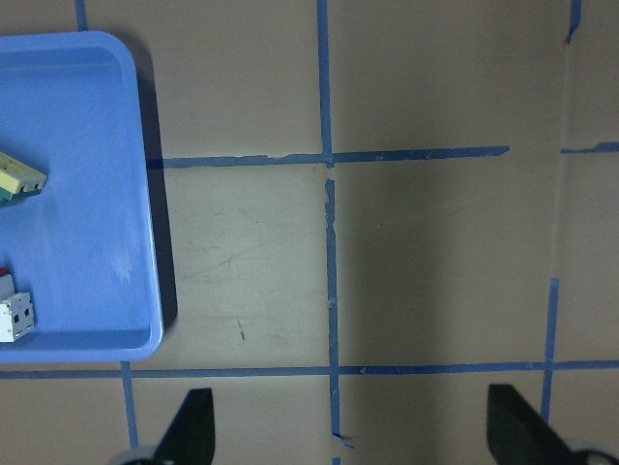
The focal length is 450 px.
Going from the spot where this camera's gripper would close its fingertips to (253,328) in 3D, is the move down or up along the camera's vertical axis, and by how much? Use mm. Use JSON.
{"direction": "down", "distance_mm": 49}

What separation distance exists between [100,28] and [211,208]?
0.207 meters

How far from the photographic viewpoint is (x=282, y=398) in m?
0.520

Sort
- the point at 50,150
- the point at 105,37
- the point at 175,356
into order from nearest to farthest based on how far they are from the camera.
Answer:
the point at 105,37 < the point at 50,150 < the point at 175,356

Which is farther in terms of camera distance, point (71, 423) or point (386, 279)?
point (71, 423)

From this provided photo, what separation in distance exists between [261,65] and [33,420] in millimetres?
490

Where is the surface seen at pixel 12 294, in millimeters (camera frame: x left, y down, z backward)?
(332, 67, -495)

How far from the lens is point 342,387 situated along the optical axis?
51.5 cm

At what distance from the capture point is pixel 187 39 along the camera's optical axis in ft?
1.454

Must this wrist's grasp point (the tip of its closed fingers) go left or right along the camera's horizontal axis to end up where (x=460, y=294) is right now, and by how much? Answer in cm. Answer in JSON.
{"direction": "right", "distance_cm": 15.0}

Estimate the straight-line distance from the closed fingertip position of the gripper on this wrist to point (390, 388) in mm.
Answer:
381

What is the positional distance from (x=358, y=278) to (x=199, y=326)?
0.610ft

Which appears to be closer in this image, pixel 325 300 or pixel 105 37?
pixel 105 37

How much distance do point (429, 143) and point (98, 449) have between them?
1.712ft

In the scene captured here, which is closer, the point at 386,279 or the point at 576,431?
the point at 386,279

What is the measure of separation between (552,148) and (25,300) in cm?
58.4

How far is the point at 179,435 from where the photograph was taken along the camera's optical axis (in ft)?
0.381

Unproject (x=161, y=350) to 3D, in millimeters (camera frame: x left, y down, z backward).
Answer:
(172, 132, -511)

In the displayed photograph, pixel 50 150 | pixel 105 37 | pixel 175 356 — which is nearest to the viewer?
pixel 105 37

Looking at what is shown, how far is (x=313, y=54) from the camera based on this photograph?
44.3cm

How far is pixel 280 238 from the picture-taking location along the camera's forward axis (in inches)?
18.97

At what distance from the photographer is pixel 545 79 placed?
0.443m

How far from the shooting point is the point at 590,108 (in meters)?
0.447

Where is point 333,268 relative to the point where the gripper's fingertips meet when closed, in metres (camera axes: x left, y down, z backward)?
(-0.010, -0.020, -0.327)

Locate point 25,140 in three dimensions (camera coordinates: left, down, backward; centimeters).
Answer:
(29.8, -9.7, -46.6)

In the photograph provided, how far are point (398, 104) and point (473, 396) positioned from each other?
0.337 meters

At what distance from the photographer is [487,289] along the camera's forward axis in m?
0.487
